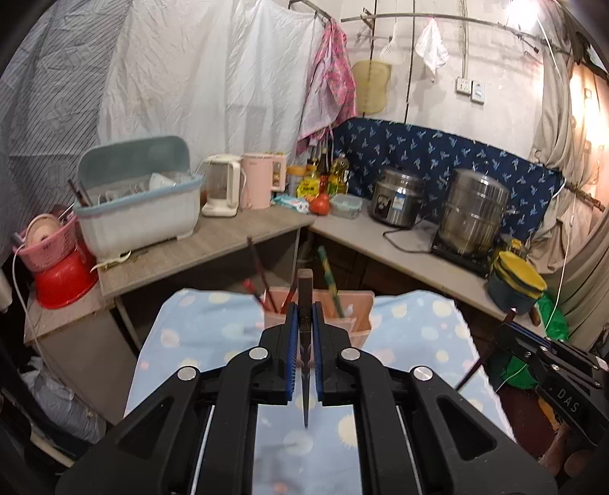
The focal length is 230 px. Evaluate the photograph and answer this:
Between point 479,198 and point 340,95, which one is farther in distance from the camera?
point 340,95

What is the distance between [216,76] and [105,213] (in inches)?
26.36

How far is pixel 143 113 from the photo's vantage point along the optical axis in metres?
0.576

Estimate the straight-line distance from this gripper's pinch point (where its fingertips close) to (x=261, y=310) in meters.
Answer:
0.406

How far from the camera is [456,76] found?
0.853 m

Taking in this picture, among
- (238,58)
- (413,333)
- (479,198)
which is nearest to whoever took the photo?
(413,333)

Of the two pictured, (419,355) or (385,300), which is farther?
(385,300)

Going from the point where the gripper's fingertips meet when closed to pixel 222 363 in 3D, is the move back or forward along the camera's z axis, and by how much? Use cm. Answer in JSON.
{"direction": "forward", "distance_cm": 25.4}

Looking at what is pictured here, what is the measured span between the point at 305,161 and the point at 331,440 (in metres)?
1.400

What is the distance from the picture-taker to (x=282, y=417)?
0.310m

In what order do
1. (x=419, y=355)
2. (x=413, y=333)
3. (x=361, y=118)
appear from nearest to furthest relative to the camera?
(x=419, y=355) → (x=413, y=333) → (x=361, y=118)

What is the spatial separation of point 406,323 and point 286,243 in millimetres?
657

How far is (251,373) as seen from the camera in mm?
65

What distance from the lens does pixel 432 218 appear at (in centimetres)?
121.5

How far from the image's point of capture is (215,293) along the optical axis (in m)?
0.526

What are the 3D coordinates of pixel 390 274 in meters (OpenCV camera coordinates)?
(0.335, 0.107, 0.870)

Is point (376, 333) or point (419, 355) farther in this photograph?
point (376, 333)

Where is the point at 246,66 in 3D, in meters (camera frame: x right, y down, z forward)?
(-0.265, -0.827, 0.816)

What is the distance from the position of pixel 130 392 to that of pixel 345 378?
0.438 metres

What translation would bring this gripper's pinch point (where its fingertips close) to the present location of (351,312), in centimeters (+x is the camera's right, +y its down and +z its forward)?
(8.8, 8.7, 29.1)

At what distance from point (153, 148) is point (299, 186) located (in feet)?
2.380

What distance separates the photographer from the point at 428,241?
97.7 cm

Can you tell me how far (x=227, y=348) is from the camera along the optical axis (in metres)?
0.414

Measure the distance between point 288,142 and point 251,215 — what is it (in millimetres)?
550

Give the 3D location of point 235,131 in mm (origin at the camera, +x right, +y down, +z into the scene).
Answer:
(-314, -527, 944)

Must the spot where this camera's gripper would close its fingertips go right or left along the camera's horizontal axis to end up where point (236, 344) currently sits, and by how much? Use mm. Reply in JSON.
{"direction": "left", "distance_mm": 135}

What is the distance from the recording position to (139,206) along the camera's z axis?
0.492 m
